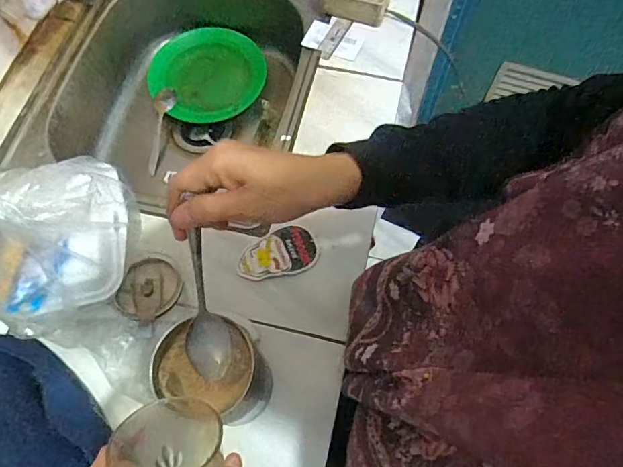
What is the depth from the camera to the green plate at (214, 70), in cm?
86.5
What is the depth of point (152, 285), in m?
0.545
